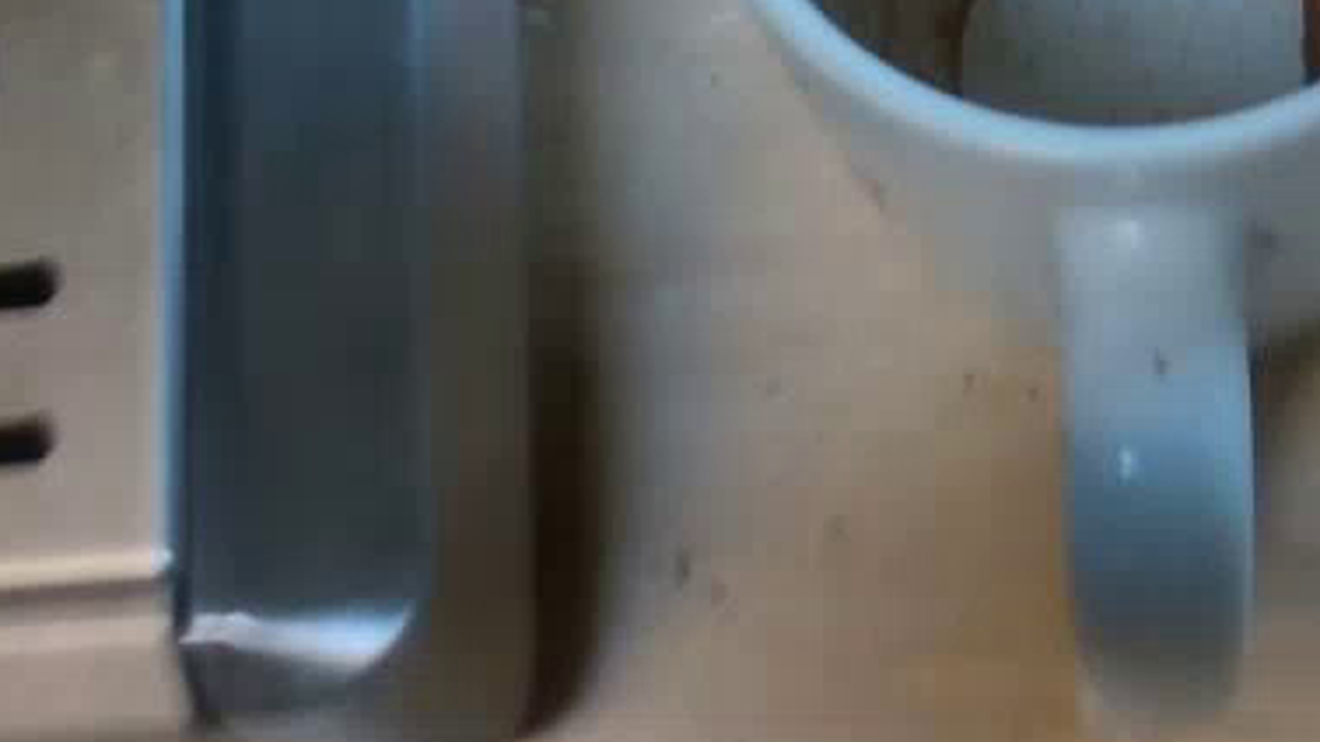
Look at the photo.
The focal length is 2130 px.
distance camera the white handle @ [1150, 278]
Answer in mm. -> 183
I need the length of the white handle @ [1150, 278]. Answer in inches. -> 2
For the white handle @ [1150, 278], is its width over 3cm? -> nope
